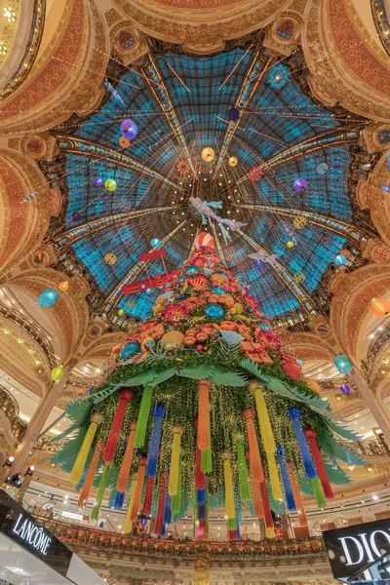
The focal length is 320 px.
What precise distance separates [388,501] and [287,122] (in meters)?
17.9

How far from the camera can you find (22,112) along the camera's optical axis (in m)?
10.4

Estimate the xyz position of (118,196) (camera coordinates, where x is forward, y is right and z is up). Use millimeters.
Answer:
(17047, -4041, 5070)

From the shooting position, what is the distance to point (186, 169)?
652 inches

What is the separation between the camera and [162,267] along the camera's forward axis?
19.5 metres

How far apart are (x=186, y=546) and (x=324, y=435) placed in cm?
1093

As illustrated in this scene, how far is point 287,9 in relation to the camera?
10.4 m

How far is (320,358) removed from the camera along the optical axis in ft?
61.8

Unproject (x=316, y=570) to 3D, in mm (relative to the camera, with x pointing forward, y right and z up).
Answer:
(12008, 4514, -10352)

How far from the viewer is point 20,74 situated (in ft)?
29.8

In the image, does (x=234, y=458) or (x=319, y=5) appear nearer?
(x=234, y=458)

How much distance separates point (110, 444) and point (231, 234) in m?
15.6

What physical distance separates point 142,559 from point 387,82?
18622 millimetres

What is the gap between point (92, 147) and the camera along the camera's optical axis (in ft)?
46.0

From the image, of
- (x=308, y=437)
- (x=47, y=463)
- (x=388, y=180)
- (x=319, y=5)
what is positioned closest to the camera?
(x=308, y=437)

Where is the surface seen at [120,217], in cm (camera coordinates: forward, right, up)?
(1738, -401, 401)

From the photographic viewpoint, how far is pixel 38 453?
16.0 metres

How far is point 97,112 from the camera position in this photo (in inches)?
492

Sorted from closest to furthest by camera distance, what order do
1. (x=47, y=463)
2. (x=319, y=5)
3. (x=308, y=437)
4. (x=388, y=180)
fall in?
(x=308, y=437) < (x=319, y=5) < (x=388, y=180) < (x=47, y=463)

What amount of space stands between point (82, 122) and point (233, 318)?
437 inches

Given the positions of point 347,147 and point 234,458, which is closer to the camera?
point 234,458

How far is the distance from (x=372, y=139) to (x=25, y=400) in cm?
2074

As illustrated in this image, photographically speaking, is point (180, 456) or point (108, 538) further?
point (108, 538)
